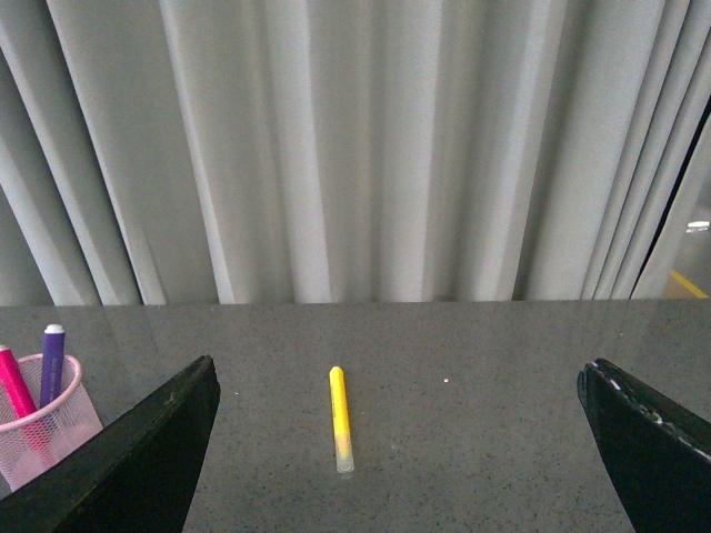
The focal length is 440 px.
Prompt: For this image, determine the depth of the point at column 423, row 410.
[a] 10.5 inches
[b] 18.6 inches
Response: [b]

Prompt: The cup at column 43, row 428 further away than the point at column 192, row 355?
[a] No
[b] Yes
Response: [a]

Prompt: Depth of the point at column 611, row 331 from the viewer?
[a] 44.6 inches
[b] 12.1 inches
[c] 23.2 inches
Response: [c]

